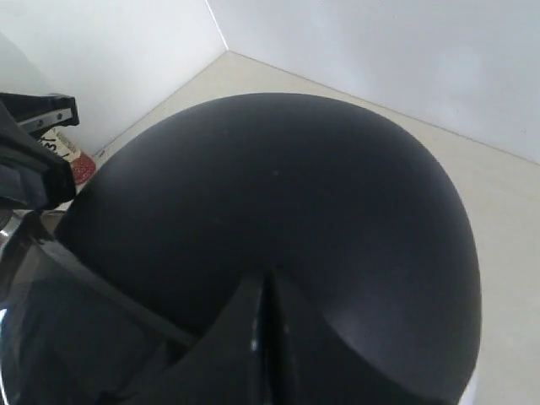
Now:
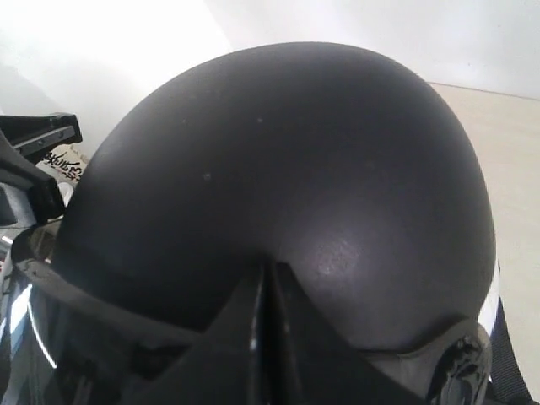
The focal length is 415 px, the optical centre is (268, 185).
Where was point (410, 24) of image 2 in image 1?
[400, 85]
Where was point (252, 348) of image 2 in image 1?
on the gripper
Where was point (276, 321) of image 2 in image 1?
on the gripper
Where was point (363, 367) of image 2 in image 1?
on the gripper
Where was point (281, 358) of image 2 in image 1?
on the gripper
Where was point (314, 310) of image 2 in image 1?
on the gripper
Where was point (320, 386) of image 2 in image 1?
on the gripper
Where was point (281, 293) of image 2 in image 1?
on the gripper
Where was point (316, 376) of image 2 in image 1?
on the gripper
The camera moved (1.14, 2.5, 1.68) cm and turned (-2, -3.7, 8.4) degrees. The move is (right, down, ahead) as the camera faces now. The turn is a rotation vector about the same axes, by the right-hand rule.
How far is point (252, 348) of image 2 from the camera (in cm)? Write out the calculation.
Match in image 1: it moves with the camera, so can't triangulate
Estimated depth ≈ 7.7 cm
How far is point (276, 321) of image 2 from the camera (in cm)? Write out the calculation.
Match in image 1: it moves with the camera, so can't triangulate
Estimated depth ≈ 9.3 cm
